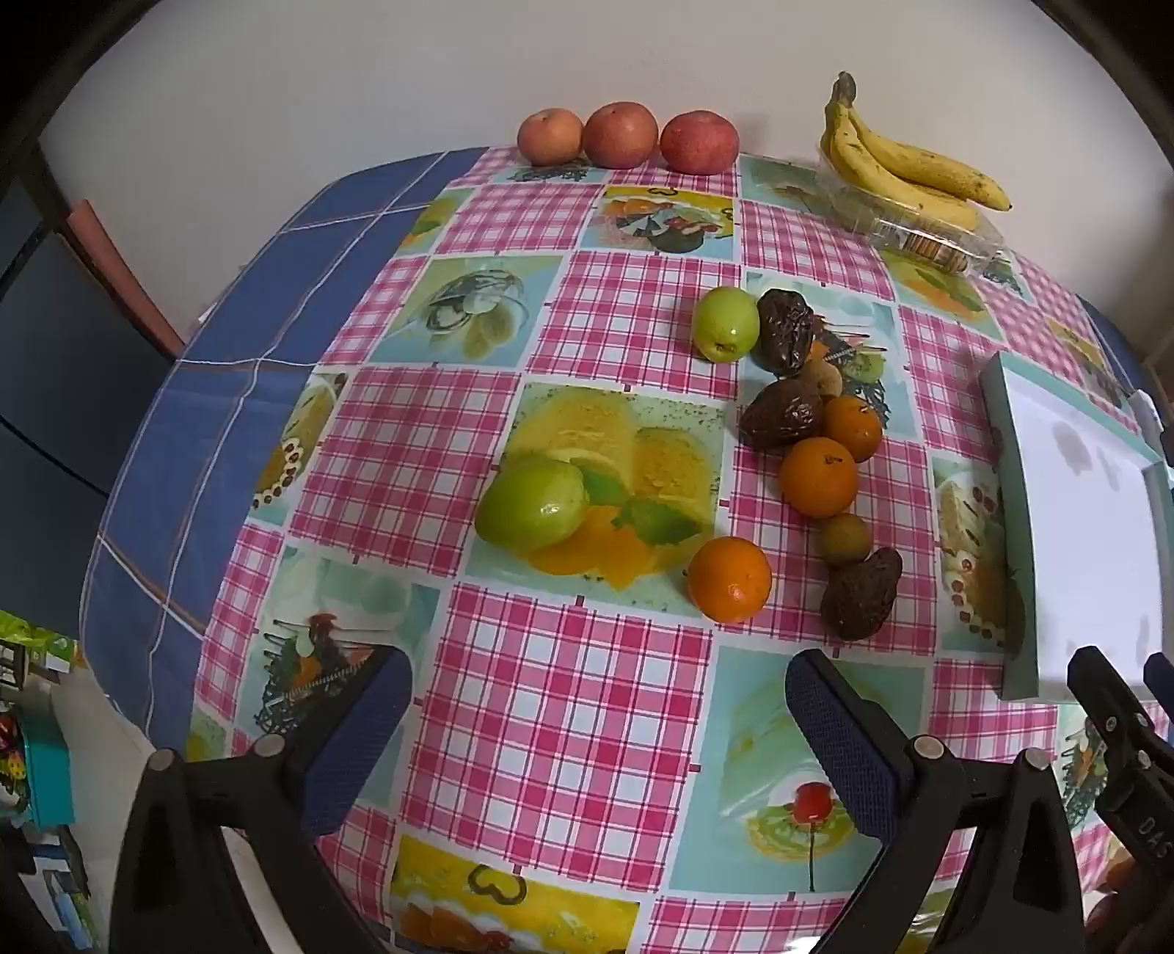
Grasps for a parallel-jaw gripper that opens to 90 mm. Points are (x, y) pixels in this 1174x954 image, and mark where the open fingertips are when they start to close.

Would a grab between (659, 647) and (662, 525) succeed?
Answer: No

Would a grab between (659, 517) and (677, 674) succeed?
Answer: No

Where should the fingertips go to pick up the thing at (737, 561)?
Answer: [[675, 544], [771, 629]]

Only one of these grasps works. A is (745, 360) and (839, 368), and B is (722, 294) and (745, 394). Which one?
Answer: B

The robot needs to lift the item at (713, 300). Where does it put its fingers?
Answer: [[674, 327], [772, 352]]

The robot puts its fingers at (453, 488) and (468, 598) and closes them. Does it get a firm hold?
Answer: No

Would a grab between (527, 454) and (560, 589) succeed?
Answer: Yes

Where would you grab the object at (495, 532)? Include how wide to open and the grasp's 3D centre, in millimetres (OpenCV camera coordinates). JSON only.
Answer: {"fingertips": [[484, 470], [605, 571]], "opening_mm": 79, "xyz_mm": [-25, 0, 207]}

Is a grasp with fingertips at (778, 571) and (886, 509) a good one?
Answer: Yes

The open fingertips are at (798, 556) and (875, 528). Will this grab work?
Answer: Yes

